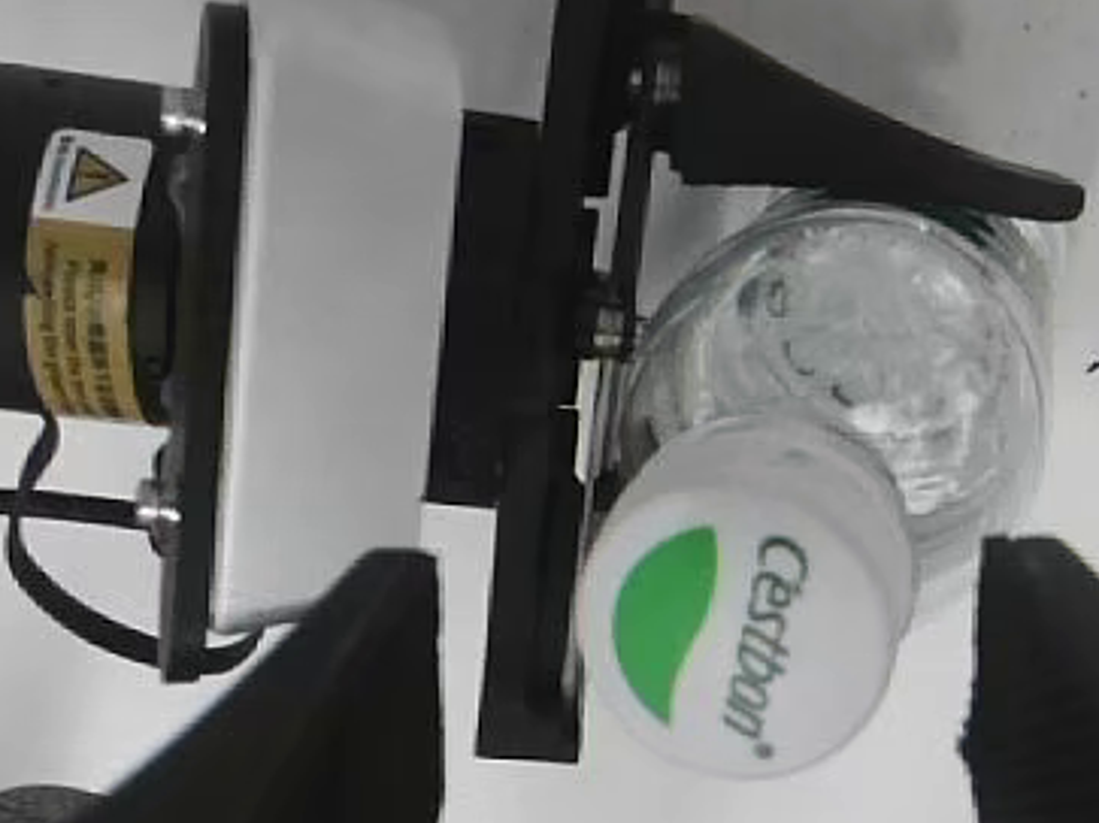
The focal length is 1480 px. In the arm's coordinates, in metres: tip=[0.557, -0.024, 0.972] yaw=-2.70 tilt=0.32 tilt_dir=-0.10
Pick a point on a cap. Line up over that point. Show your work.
Cap: at (746, 600)
Spot straight below the gripper: (760, 565)
Offset right in the image: about -0.001 m
Offset up in the image: about -0.004 m
Image right, in the arm's axes = (cos(yaw), sin(yaw)) = (cos(-2.70), sin(-2.70)) = (-0.904, -0.427)
Image up, in the arm's axes = (-sin(yaw), cos(yaw)) = (0.427, -0.904)
Move = offset right * image right + offset up * image up = -0.001 * (-0.904, -0.427) + (-0.004) * (0.427, -0.904) = (-0.001, 0.004) m
Target = tip + move = (0.557, -0.024) + (-0.001, 0.004) = (0.556, -0.020) m
Length of the move = sqrt((-0.001)^2 + 0.004^2) = 0.004 m
Lined up before the move (within 0.02 m)? 0.004 < 0.02, so yes
